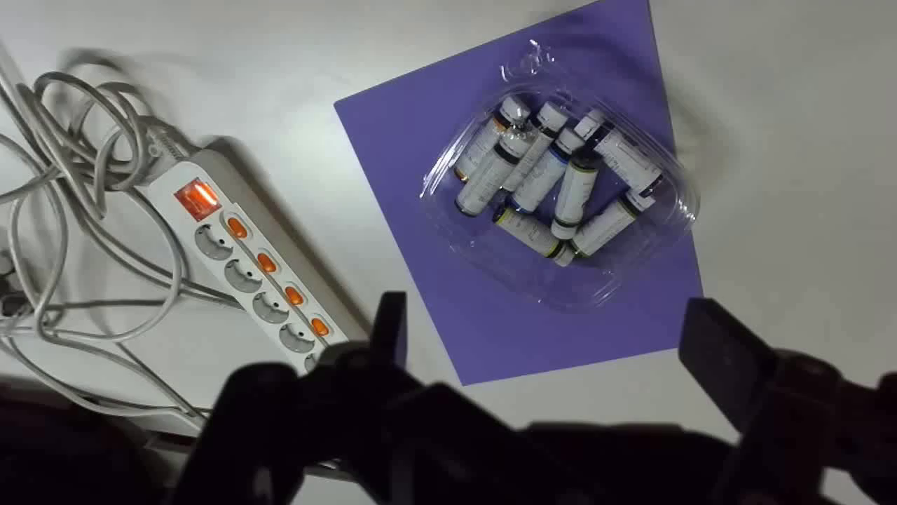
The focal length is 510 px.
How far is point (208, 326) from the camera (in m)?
0.603
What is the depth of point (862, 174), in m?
0.409
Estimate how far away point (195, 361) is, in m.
0.637
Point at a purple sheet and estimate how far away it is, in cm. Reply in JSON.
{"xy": [509, 339], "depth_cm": 54.0}
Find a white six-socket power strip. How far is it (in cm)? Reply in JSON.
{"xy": [226, 226], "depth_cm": 48.3}
